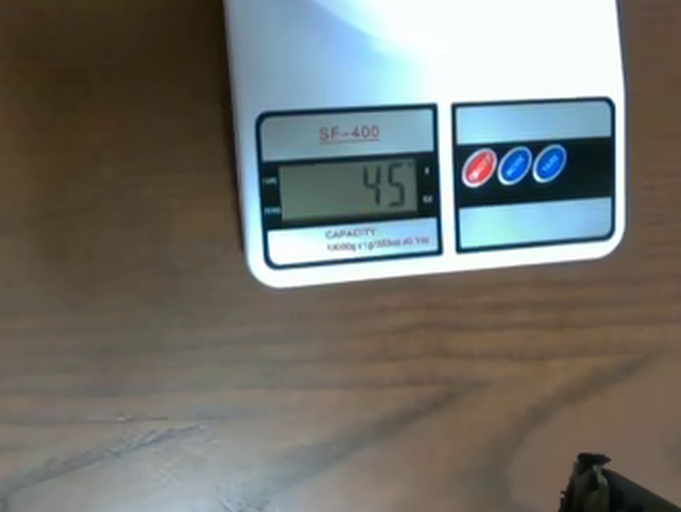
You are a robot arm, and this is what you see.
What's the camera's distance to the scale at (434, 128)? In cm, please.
About 25.1 centimetres.
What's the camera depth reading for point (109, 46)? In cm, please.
About 23.8 centimetres.
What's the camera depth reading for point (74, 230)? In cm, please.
About 23.2 centimetres.
